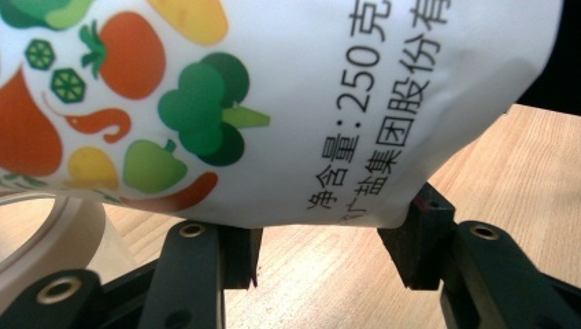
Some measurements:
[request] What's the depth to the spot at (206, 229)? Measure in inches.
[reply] ~2.6 inches
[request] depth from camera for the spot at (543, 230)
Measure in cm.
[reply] ~19.1 centimeters
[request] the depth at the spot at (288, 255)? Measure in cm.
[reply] ~18.6 centimeters
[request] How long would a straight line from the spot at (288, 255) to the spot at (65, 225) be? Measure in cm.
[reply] ~12.3 centimeters
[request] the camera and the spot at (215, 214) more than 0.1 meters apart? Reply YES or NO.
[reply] NO
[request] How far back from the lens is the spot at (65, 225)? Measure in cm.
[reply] ~9.0 centimeters
